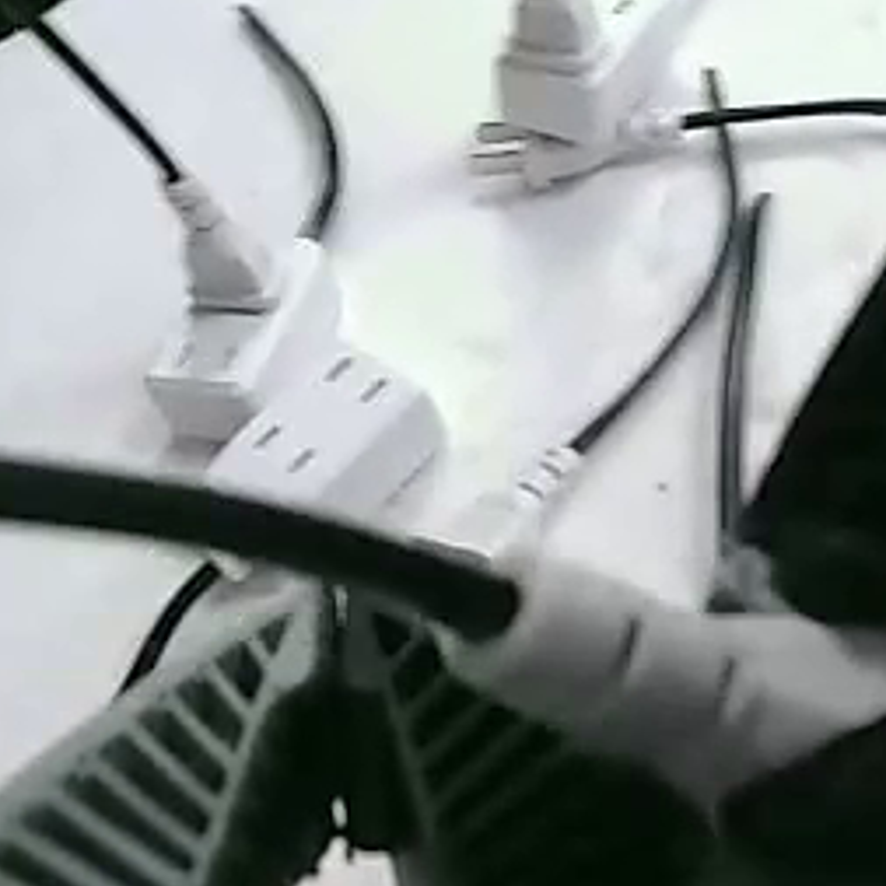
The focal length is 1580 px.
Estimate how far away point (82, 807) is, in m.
0.101
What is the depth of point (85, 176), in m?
0.462
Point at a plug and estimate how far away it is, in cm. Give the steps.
Location: (229, 358)
Edges: (166, 413), (331, 272)
Size in pixels = sqrt((331 - 166)^2 + (413 - 272)^2) = 217 px
True size: about 5.2 cm
Distance = focal length * true size / size in pixels = 1580 * 5.2 / 217 = 37.9 cm
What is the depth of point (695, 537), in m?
0.313
